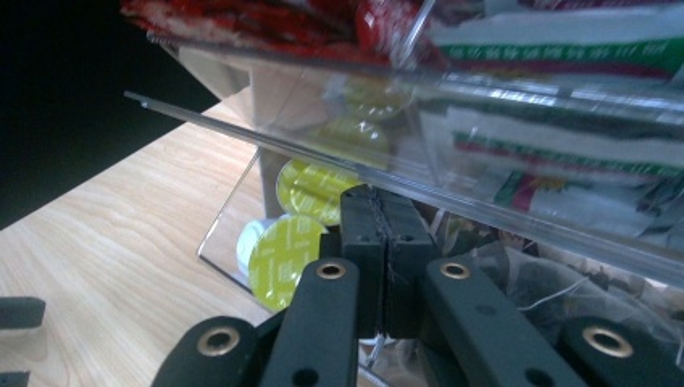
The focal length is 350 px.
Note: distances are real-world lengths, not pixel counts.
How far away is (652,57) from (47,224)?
51.8cm

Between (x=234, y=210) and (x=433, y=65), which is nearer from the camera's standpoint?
(x=433, y=65)

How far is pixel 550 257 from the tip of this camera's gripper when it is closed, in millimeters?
124

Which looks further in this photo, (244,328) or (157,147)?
(157,147)

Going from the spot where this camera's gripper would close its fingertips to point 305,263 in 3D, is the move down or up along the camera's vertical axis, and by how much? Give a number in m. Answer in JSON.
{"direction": "down", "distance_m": 0.031}

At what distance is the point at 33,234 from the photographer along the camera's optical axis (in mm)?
385

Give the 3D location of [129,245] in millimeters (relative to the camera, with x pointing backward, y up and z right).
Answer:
(-350, -53, -213)

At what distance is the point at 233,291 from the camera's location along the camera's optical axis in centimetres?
29.2

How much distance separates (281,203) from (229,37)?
0.131 metres

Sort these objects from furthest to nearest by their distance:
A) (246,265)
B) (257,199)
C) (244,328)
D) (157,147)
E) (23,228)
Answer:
(157,147), (23,228), (257,199), (246,265), (244,328)

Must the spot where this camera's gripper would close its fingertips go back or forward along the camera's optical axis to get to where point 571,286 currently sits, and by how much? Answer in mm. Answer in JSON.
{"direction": "forward", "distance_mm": 53}

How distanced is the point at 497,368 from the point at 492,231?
6.29 inches

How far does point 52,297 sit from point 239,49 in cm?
32.7

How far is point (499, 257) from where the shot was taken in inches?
7.28

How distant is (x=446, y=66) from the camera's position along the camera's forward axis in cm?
11.2

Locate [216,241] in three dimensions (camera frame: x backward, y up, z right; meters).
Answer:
(-0.226, -0.031, -0.080)

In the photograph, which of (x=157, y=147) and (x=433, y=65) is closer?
(x=433, y=65)

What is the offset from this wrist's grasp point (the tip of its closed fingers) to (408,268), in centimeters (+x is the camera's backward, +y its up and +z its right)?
(3.3, -1.1, 0.6)

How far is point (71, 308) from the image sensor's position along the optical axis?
0.300 meters

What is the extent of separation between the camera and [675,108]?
0.214 feet

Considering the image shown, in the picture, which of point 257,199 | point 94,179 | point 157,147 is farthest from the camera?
point 157,147

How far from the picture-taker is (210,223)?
360 mm

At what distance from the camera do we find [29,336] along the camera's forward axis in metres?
0.285

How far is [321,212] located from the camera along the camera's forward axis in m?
0.201

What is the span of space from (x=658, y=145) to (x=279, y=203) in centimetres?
20.8

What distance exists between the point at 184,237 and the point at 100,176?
206mm

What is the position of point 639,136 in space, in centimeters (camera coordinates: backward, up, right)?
(-7.5, 1.2, 6.4)
